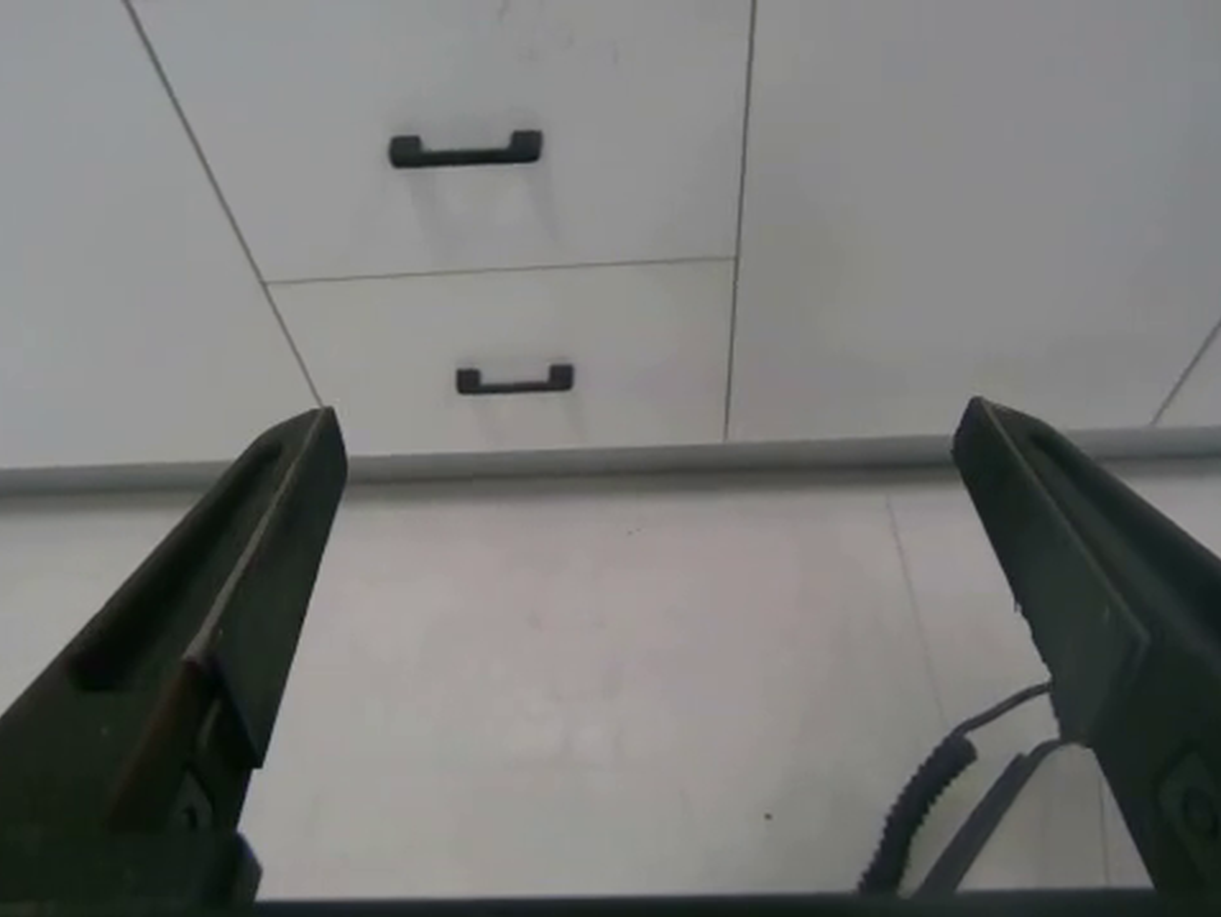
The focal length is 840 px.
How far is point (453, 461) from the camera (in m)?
0.909
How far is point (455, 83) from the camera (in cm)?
54.9
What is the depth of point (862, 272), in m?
0.665
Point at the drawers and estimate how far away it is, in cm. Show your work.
Position in the image: (519, 320)
Edges: (314, 371), (727, 351)
Size in the image = sqrt((727 - 314)^2 + (371 - 351)^2) = 413 px
Actual size ≈ 37.0 cm
Depth = focal length * actual size / size in the image = 840 * 37.0 / 413 = 75.3 cm
